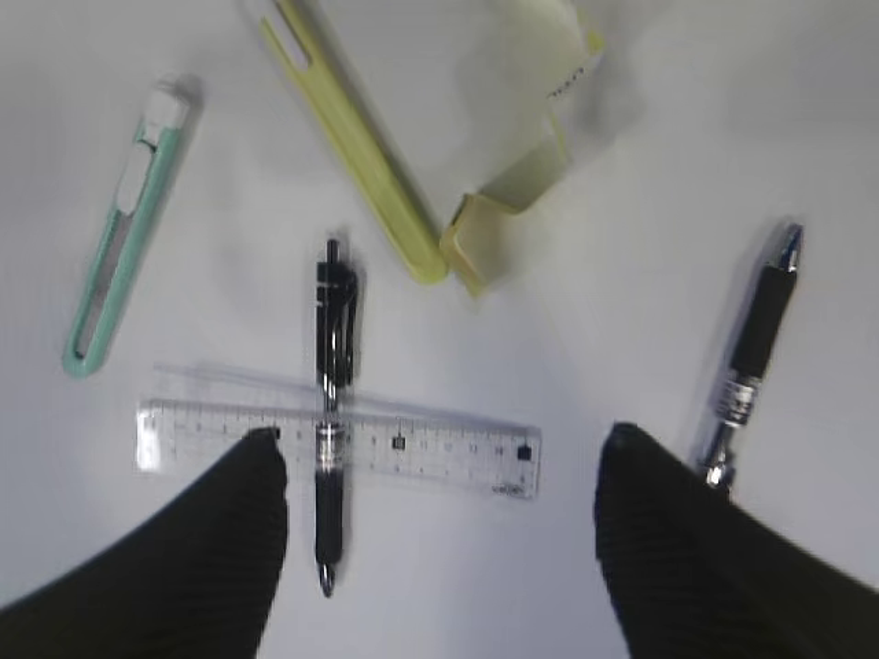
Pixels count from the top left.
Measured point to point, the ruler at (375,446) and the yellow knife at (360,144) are 0.12 meters apart.
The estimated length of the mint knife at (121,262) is 0.13 meters.
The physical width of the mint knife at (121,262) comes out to 0.02 meters.
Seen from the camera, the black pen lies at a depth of 0.27 meters.
